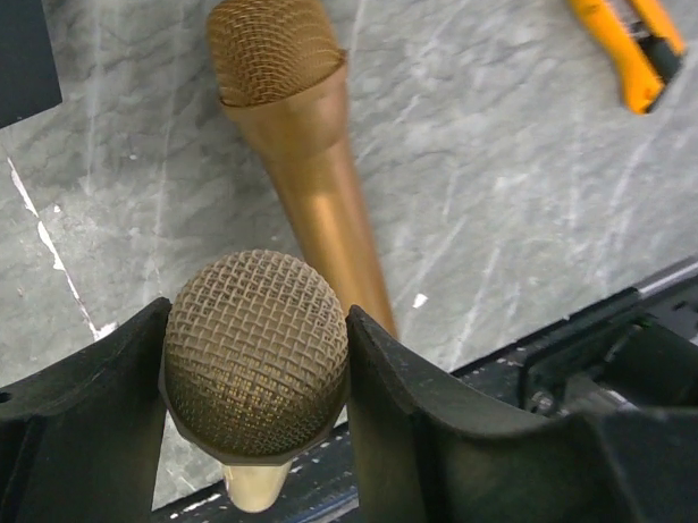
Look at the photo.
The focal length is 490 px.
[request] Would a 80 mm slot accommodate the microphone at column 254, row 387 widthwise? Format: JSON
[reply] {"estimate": true}
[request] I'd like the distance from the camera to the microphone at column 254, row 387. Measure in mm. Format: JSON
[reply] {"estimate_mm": 110}
